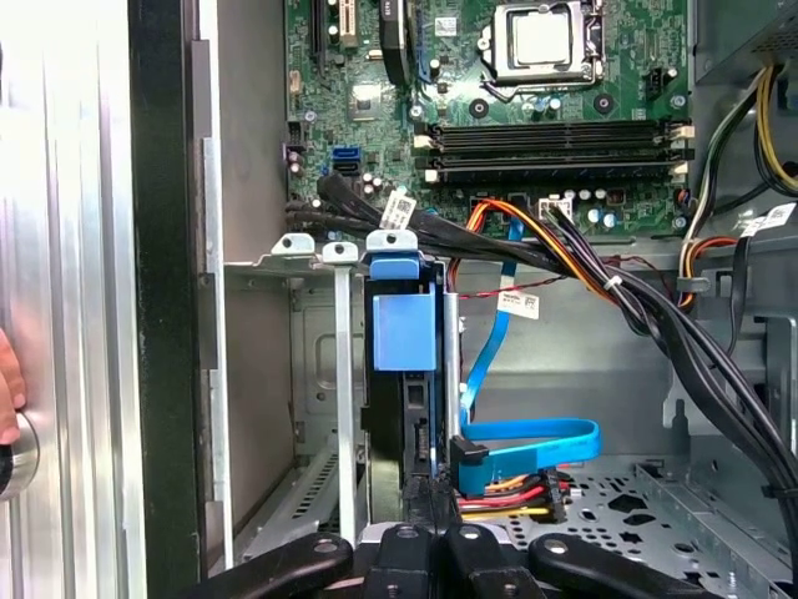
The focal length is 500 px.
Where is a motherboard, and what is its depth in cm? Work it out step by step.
Location: (450, 102)
Opposite edges: (288, 118), (687, 118)
Span in the image = 687 - 288 = 399 px
True span: about 24.1 cm
Distance from the camera = focal length * true span / span in the image = 500 * 24.1 / 399 = 30.2 cm
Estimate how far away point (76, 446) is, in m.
0.348
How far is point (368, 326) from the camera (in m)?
0.173
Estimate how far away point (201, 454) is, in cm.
16.1
